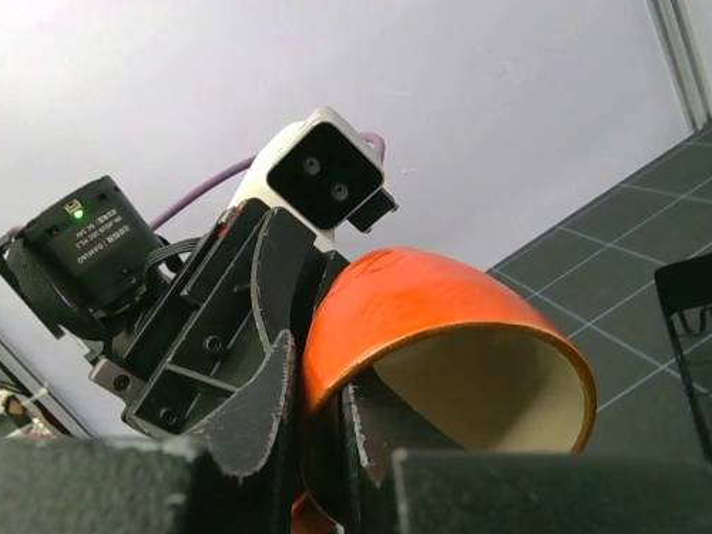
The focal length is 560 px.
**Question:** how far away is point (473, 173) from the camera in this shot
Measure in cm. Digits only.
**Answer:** 79.8

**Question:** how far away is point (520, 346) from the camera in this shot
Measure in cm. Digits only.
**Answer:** 13.6

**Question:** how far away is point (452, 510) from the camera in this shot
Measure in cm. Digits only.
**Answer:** 3.4

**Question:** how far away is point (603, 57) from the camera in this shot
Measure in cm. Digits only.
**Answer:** 80.3

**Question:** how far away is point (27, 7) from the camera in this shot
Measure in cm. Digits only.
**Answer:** 61.5

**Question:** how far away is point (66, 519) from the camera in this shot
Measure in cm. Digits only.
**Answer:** 3.0

